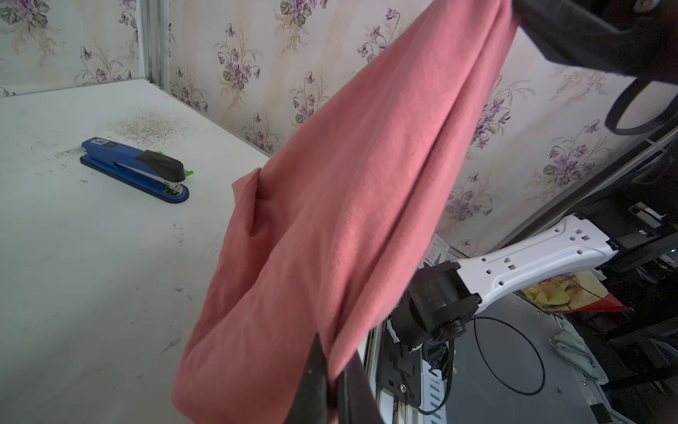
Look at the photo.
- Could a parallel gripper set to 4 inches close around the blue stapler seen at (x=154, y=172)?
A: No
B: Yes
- B
